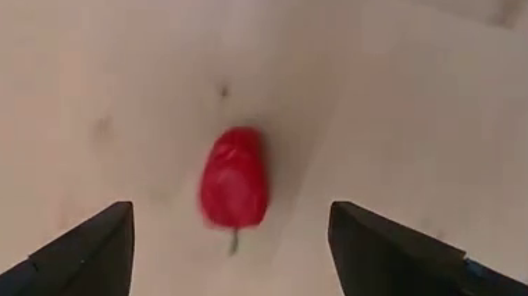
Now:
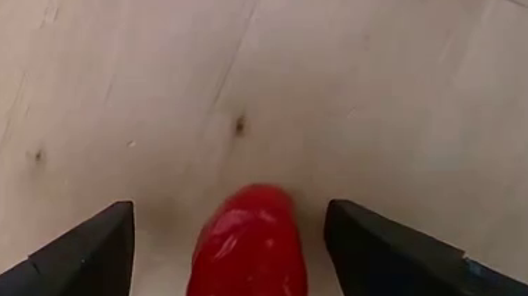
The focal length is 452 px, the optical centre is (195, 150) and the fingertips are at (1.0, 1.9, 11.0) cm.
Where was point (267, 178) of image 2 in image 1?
[244, 120]
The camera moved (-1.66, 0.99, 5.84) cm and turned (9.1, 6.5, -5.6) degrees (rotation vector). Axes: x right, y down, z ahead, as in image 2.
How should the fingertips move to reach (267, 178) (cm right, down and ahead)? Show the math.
In image 1: (244, 120)
Lens distortion: small
Corrected for the turn = (244, 120) rotated by (-9.1, -6.5, 5.6) degrees = (192, 194)
Shift in x = 192 - 267 = -75 px
Pixels from centre = 192 - 195 = -3 px
Depth = (focal length * move right - pixels from centre * move ahead) / shift = (452 * (-1.66) - (-3) * 5.84) / (-75) = (-750.32 - (-17.52)) / (-75) = -732.8 / (-75) = 9.8 cm
Right of the camera = (x - centre x) * depth / focal length = (267 - 195) * 9.8 / 452 = 1.6 cm
Down from the camera = (y - centre y) * depth / focal length = (178 - 150) * 9.8 / 452 = 0.6 cm
From the fingertips = (right, down, depth) - fingertips = (1.6, 0.6, 9.8) - (1.0, 1.9, 11.0) = (0.6, -1.3, -1.2) cm
Would closing now pinch that exact spot? maybe
